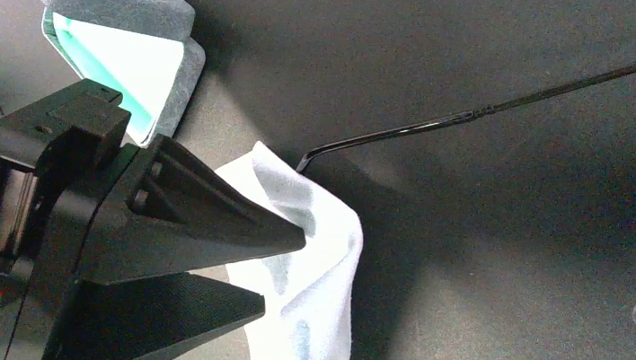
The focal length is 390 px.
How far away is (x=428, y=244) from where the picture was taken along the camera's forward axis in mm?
154

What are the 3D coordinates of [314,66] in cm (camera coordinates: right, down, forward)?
(-0.2, -5.2, 17.7)

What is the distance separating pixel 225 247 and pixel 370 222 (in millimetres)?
68

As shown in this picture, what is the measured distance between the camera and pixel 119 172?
110 millimetres

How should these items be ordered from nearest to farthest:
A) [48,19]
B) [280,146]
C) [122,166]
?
[122,166] < [280,146] < [48,19]

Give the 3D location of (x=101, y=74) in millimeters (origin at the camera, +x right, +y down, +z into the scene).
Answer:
(-147, -72, 257)

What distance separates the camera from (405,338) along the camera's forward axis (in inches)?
6.34

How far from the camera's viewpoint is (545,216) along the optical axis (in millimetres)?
133

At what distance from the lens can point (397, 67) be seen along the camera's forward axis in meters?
0.156

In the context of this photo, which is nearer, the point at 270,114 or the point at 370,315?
the point at 370,315

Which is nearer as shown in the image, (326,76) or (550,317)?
(550,317)

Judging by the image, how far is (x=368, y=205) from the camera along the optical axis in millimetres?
167

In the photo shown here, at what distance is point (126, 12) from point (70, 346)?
129 millimetres

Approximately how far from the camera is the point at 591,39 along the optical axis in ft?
0.404

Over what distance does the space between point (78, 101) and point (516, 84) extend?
0.141m

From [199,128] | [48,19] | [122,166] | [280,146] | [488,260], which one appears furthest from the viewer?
[48,19]

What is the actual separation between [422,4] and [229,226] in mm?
110

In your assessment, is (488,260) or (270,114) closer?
(488,260)

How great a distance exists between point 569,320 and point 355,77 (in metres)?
0.118

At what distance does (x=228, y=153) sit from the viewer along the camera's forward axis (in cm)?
20.7

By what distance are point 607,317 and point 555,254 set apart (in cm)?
2.3

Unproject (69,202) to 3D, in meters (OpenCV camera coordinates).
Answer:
(-0.056, 0.005, 0.085)

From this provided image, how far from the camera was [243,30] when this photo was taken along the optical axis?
0.648 ft
